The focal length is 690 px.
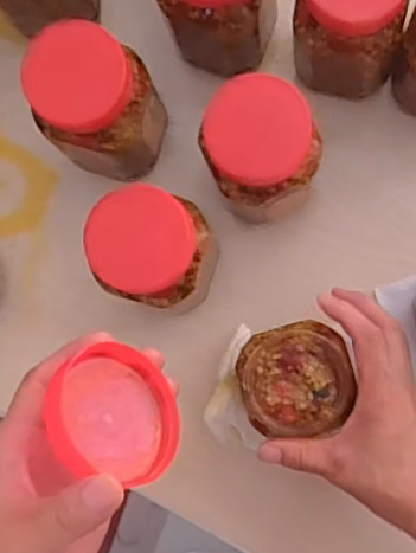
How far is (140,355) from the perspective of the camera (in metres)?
0.361

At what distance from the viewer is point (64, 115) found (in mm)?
473

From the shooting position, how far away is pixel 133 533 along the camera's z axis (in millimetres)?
1013

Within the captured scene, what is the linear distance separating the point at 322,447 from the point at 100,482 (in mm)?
172

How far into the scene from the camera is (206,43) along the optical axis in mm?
523

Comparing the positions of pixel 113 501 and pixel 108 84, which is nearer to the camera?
pixel 113 501

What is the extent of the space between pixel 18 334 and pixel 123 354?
254 millimetres

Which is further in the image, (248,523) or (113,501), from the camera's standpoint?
(248,523)

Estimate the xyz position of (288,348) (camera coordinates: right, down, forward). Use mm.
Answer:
(52, 47, 436)

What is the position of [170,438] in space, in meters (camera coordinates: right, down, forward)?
(-0.019, 0.084, 0.352)

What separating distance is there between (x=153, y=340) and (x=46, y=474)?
23.4cm

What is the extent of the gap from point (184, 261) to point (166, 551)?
53.4 cm

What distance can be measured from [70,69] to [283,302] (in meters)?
0.236

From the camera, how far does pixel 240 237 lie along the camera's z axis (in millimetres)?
576

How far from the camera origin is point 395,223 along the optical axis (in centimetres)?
55.1

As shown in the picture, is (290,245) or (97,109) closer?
(97,109)

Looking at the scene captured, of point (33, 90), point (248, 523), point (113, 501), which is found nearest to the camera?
point (113, 501)

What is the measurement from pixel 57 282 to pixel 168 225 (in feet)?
0.541

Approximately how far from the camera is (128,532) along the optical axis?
1.016 meters

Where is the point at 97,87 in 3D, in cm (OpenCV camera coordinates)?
(-7.0, -12.1, 47.0)

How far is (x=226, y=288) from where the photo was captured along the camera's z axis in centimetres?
57.2

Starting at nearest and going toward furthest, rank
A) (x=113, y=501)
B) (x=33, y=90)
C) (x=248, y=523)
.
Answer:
1. (x=113, y=501)
2. (x=33, y=90)
3. (x=248, y=523)

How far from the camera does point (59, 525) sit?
1.002 feet
